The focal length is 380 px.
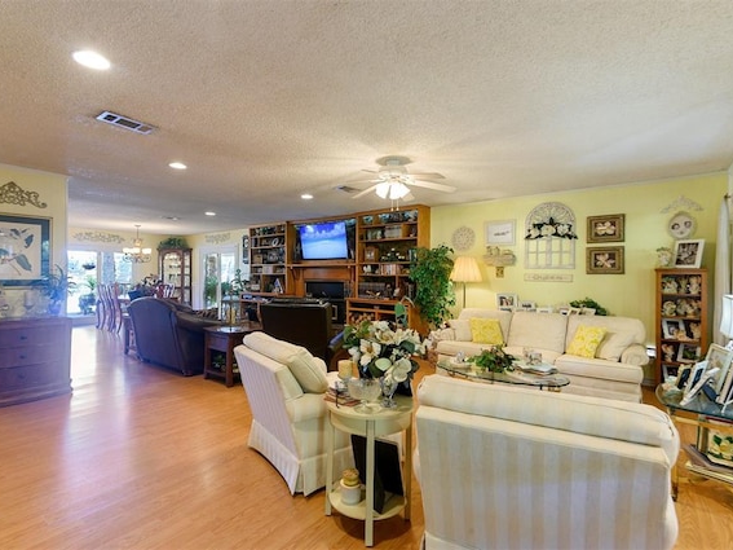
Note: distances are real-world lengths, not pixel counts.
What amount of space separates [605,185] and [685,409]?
10.8 feet

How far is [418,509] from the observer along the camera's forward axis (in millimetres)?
2216

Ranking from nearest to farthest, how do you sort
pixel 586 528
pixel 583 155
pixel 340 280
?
pixel 586 528 < pixel 583 155 < pixel 340 280

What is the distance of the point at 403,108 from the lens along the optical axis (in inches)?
101

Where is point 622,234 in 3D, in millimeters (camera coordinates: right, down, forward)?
(3170, -497, 4811)

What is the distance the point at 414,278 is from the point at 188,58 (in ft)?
14.6

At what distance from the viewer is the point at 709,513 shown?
2.24 metres

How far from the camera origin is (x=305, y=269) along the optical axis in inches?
315

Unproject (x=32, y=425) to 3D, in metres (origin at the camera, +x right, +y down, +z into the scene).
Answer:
(-2.87, 1.29, 3.22)

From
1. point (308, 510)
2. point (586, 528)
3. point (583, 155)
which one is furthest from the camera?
point (583, 155)

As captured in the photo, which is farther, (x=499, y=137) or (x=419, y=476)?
(x=499, y=137)

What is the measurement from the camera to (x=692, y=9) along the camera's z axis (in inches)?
64.2

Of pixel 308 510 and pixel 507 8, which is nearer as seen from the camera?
pixel 507 8

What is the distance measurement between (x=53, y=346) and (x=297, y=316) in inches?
101

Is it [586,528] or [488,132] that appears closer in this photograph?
[586,528]

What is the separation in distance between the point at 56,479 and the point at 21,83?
2.43 metres

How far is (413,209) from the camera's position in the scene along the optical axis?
20.5 feet

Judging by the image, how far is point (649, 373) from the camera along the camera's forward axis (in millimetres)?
4724

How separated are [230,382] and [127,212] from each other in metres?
4.58

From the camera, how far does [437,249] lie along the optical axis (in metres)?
5.87

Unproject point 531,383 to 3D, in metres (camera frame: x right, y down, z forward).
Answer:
(1.39, 0.91, 3.25)

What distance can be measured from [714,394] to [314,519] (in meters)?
2.57

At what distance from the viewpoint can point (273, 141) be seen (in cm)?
319
